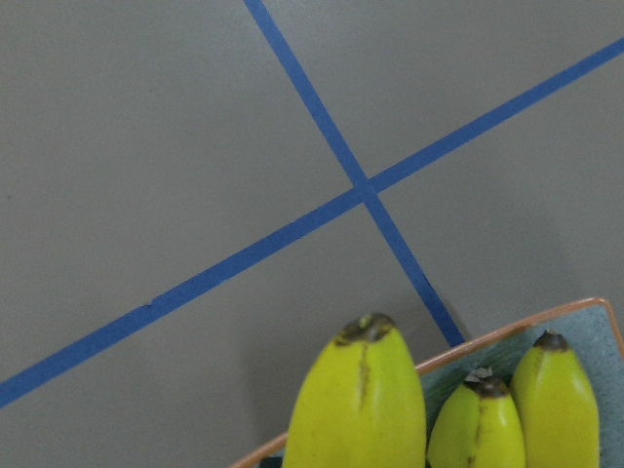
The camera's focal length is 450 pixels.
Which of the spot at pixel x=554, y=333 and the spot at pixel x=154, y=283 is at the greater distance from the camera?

the spot at pixel x=154, y=283

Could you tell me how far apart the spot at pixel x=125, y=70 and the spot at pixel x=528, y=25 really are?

27.6 cm

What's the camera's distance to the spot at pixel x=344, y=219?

26.5 cm

